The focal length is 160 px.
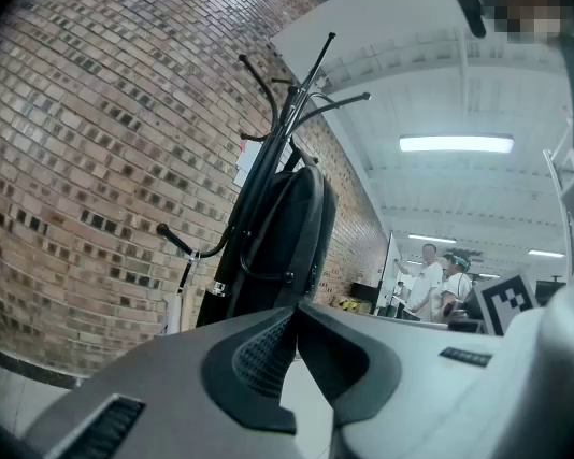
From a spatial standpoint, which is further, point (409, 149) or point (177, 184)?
point (409, 149)

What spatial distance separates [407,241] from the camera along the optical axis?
131.33 inches

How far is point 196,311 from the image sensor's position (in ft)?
2.486

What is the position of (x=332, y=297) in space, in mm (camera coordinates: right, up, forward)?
(582, -873, 1947)

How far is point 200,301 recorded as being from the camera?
774 mm

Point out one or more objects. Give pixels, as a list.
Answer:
- brick wall [88,171]

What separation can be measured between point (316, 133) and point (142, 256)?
153.0cm

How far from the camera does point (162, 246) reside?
24.94 inches

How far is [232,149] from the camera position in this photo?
0.815 m

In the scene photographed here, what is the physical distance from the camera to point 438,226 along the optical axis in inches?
109.54

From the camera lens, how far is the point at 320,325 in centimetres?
7.9

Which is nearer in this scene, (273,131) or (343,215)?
(273,131)

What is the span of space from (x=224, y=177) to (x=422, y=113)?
212.3 cm

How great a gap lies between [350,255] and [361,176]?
1.182 m

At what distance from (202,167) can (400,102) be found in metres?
2.011

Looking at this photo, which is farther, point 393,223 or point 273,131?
point 393,223

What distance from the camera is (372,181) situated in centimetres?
262.7

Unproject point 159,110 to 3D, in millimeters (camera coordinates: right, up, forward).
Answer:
(-569, 527, 517)
